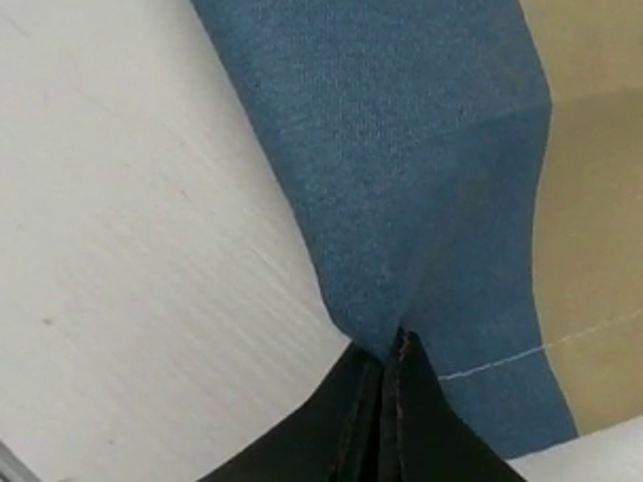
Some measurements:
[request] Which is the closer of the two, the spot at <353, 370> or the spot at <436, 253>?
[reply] spot at <353, 370>
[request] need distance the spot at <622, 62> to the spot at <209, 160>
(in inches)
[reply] 4.6
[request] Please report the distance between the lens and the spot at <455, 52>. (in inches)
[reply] 8.3
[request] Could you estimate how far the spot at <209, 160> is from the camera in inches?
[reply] 9.5
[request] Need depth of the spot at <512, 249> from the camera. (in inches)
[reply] 8.3
